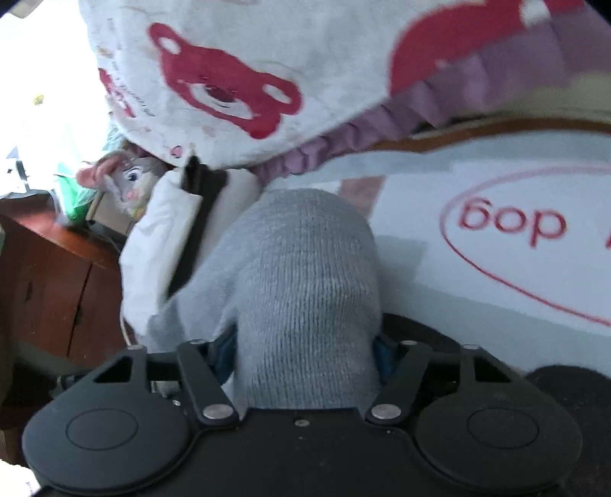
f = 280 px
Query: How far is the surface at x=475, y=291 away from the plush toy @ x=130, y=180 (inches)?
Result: 34.8 inches
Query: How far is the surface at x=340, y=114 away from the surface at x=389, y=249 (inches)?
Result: 6.7 inches
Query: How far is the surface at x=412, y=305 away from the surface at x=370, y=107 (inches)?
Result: 7.7 inches
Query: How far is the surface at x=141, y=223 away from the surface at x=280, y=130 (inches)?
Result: 12.7 inches
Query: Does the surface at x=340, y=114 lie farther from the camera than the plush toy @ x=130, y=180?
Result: No
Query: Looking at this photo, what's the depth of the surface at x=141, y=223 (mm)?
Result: 490 millimetres
